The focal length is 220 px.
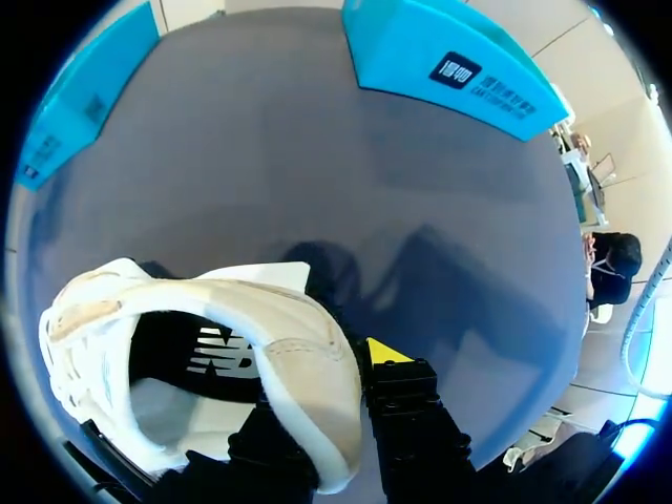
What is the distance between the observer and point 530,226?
0.901ft

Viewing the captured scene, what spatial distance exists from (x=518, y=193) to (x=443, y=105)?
0.599 ft

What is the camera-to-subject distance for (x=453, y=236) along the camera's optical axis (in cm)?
22.5

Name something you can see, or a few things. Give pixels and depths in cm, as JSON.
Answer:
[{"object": "shoe", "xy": [201, 305], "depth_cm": 6.9}]

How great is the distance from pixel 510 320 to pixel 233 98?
0.455 m

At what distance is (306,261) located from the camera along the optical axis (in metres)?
0.185

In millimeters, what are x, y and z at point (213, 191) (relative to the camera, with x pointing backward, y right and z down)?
(-168, -125, -61)

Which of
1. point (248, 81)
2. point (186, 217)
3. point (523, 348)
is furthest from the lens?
point (523, 348)

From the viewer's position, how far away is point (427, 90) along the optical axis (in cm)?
21.7

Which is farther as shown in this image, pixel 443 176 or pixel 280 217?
pixel 443 176

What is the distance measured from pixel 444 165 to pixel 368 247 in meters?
0.146

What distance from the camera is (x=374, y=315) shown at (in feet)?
0.641

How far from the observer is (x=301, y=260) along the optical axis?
7.24 inches

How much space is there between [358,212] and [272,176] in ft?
0.283

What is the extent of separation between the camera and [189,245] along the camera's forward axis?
0.522ft

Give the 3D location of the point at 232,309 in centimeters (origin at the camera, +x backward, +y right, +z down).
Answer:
(-6.9, -4.1, 1.8)

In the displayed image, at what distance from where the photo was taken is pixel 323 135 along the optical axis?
199 mm

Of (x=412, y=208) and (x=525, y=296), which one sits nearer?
(x=412, y=208)
